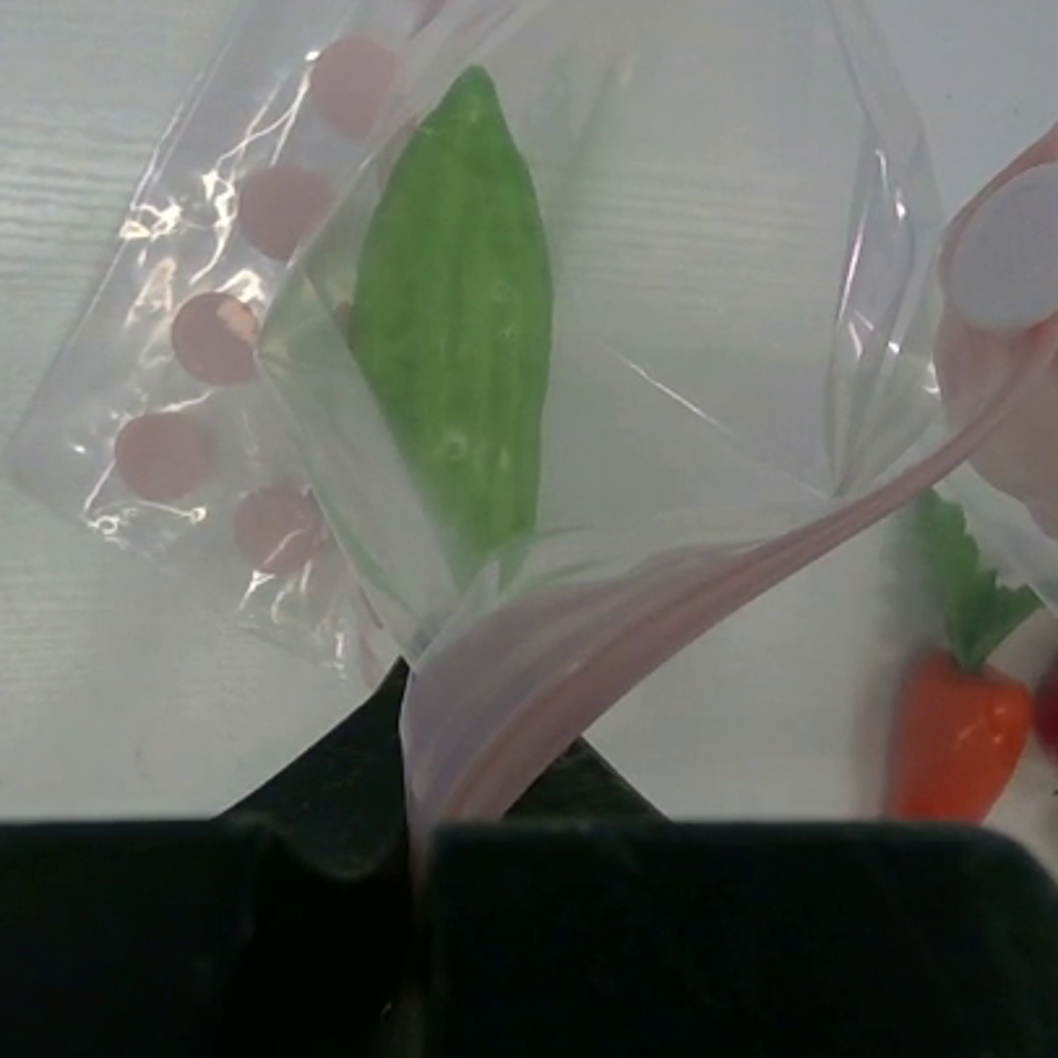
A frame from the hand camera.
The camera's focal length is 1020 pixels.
Along its longest axis, the cucumber measures 15 centimetres.
The cucumber has a depth from the camera of 31 centimetres.
The physical width of the cucumber comes out to 6 centimetres.
